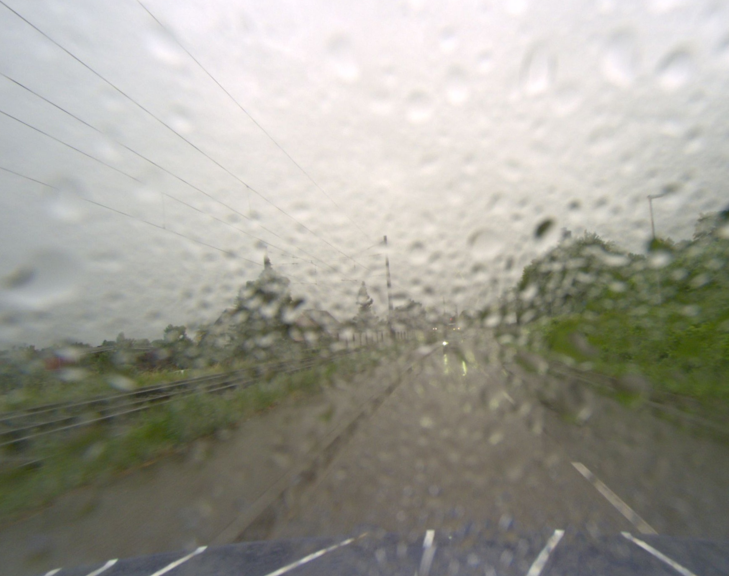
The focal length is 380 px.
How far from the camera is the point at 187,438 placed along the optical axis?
5.40 metres

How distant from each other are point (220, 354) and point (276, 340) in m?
14.2

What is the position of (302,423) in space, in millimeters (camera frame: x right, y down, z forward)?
(-1084, 2488, 7014)

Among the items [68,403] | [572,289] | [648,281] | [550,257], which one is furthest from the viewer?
[550,257]

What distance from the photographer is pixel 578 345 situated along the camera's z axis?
15293mm

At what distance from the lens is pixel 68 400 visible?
13964 mm

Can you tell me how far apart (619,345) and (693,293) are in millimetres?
9004

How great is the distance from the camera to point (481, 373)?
14.7m

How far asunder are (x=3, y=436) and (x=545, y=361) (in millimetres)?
17804

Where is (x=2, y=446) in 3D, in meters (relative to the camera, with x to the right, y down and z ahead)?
(-7.07, 3.24, 8.66)

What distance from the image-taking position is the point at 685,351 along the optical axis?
7.57 metres

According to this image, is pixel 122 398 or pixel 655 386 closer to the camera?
pixel 655 386

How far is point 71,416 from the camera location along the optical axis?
11726mm

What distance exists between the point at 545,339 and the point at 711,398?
48.5ft

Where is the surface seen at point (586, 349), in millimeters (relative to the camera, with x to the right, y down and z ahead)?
(8829, 2378, 13672)

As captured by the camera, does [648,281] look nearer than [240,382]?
No

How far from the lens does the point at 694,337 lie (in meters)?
7.58

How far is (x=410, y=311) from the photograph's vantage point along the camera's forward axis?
260 feet

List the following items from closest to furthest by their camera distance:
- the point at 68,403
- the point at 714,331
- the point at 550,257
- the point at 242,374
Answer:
the point at 714,331 → the point at 68,403 → the point at 242,374 → the point at 550,257

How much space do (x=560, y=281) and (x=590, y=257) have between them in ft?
14.5

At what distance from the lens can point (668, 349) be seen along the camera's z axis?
8.76m

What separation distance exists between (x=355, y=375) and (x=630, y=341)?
9591 mm
